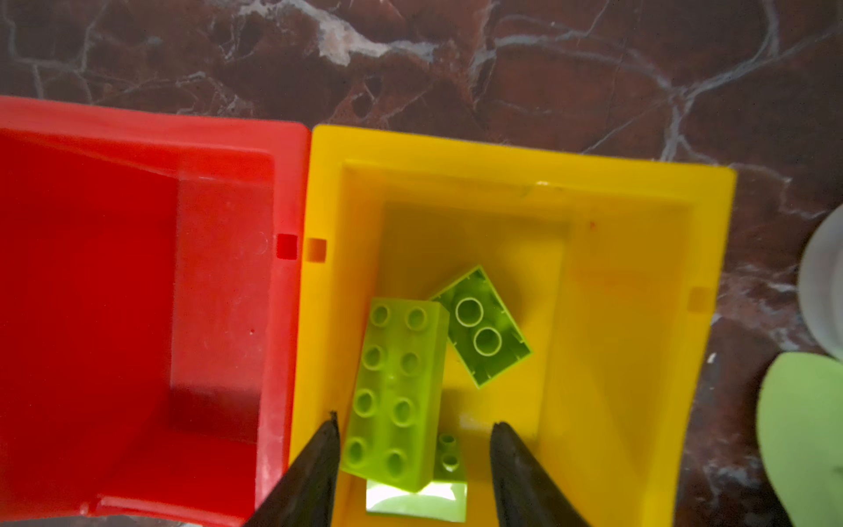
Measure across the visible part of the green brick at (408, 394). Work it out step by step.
Real size ~ 3.3 cm
Endpoints: (356, 386), (440, 400)
Size in pixels = sqrt((440 - 356)**2 + (400 - 386)**2) = 85 px
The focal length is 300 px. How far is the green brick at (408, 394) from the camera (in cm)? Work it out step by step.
Depth = focal length * real size / size in pixels = 300 * 3.3 / 85 = 11.6 cm
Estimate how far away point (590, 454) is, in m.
0.117
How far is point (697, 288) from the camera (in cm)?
8.4
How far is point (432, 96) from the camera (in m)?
0.159
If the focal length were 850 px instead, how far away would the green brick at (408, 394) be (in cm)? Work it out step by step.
Depth = focal length * real size / size in pixels = 850 * 3.3 / 85 = 33.0 cm
